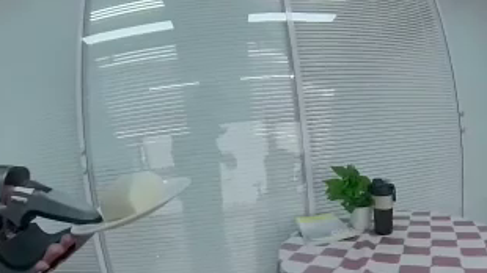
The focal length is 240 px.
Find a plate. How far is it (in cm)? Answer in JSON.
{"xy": [99, 226], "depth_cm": 24.1}
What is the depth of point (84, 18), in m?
1.004
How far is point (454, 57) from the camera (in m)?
1.261
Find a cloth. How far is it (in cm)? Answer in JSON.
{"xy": [442, 269], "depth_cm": 52.7}
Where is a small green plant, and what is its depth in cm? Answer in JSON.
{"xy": [351, 189], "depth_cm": 91.3}
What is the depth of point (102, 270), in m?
1.077
